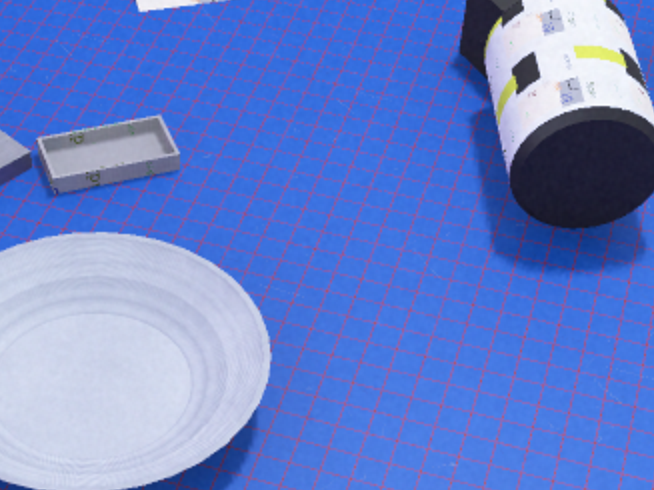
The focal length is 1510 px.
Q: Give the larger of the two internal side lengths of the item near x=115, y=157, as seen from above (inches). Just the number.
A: 2.5
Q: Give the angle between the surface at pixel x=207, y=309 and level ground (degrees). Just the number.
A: 35
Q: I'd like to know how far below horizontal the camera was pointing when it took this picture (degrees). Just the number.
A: 41
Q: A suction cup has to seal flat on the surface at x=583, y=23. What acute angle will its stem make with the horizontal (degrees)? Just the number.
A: 86
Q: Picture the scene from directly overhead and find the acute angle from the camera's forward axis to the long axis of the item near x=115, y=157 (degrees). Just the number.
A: 65
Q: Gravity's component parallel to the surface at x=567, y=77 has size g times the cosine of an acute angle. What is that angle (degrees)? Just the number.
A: 71
